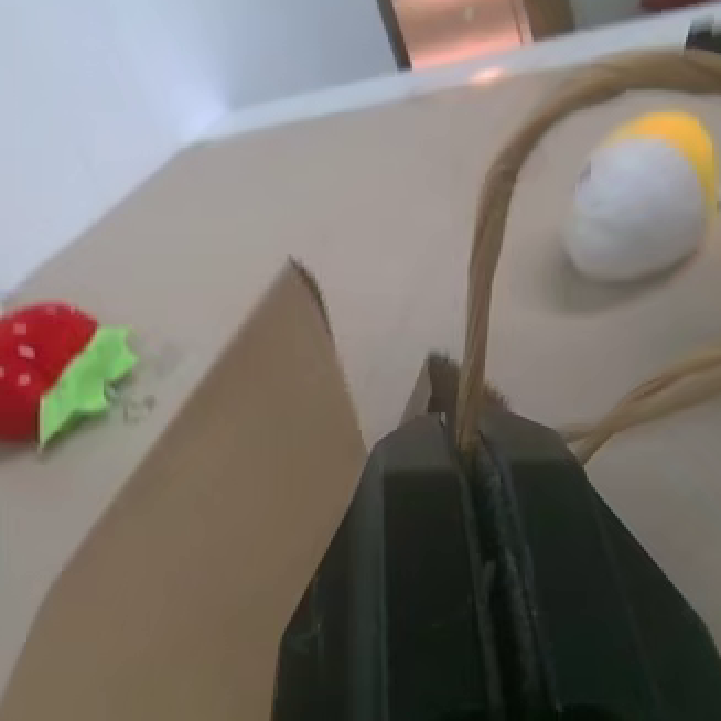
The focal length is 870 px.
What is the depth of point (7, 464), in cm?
44.4
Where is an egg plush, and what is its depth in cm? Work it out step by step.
Pixel: (647, 190)
Endpoints: (641, 117), (641, 276)
Span in the image = 276 - 117 = 159 px
True span ≈ 7.1 cm
Depth = focal length * true span / span in the image = 870 * 7.1 / 159 = 38.8 cm
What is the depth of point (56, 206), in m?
0.705
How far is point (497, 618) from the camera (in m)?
0.064
